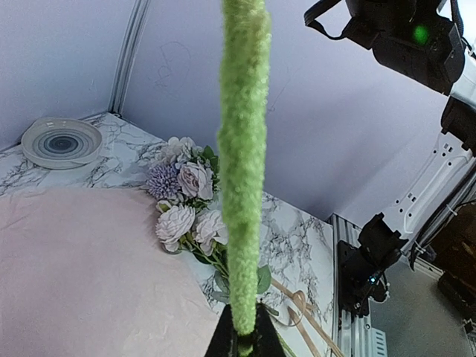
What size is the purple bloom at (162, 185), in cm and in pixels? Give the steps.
Actual size ≈ 5.7 cm
Edge pixels: (161, 165), (164, 198)
Size in the image = √((164 - 161)² + (198 - 165)²) = 33 px
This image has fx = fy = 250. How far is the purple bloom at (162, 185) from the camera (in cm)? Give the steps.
Distance = focal length · actual size / size in the image = 250 · 5.7 / 33 = 43.2 cm
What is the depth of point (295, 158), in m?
0.63
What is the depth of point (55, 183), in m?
0.36
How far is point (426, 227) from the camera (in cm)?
57.3
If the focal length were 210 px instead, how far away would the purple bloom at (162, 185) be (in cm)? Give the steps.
Distance = focal length · actual size / size in the image = 210 · 5.7 / 33 = 36.3 cm
